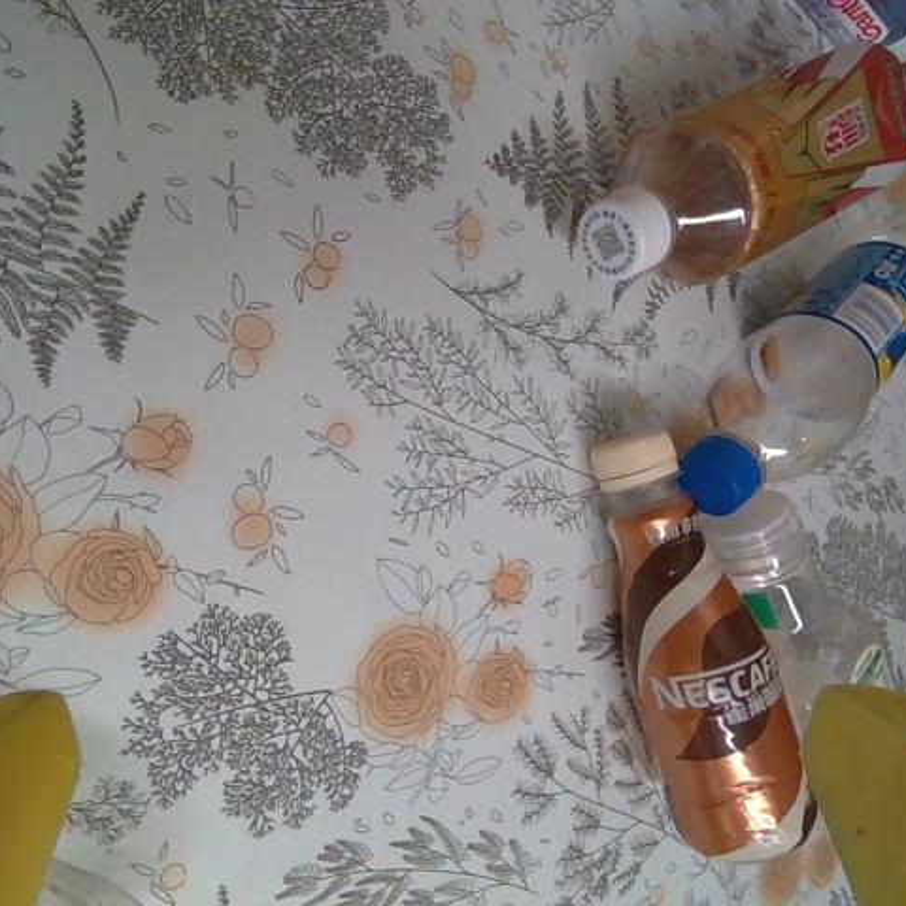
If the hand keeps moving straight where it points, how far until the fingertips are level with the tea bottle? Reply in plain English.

That'd be 0.212 meters.

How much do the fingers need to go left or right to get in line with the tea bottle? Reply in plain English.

From here, 0.115 meters right.

